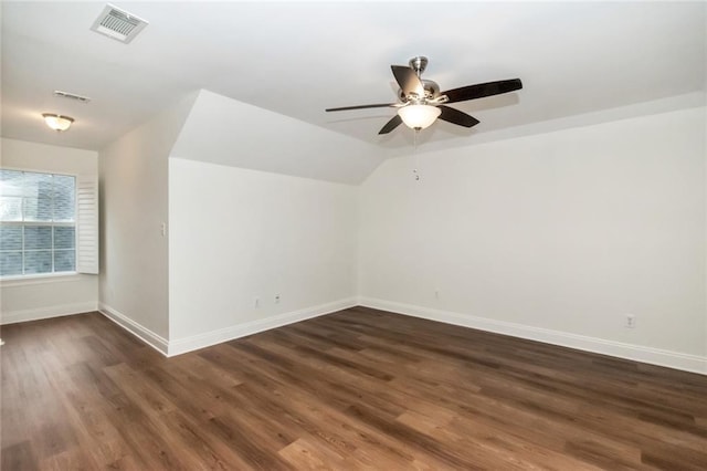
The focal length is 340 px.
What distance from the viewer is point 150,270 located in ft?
12.7

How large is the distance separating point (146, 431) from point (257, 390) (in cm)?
80

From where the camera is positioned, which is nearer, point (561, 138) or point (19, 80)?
point (19, 80)

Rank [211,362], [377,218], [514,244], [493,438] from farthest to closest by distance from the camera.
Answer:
[377,218] → [514,244] → [211,362] → [493,438]

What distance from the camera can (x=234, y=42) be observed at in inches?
87.9

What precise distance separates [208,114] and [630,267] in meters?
4.47

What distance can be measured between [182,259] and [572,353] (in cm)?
427

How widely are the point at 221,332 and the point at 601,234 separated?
4330 mm

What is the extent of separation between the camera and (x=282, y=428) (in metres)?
2.25

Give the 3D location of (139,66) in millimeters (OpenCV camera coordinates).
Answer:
(-1609, -1268, 2561)

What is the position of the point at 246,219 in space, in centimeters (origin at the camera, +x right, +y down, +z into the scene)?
(-132, -20, 422)

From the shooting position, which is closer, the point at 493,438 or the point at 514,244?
the point at 493,438

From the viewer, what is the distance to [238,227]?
412cm

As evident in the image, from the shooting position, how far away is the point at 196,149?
3.54 metres

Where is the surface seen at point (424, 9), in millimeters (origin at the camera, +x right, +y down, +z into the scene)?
(400, -1267, 1908)

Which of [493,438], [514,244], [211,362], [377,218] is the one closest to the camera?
[493,438]

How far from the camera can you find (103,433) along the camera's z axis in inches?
85.7

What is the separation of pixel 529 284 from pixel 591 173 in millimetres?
1409

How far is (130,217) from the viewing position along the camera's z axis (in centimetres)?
433

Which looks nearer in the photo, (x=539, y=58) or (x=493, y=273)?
(x=539, y=58)

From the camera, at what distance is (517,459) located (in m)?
1.96

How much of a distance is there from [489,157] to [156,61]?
3738mm

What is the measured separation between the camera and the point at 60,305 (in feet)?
16.5
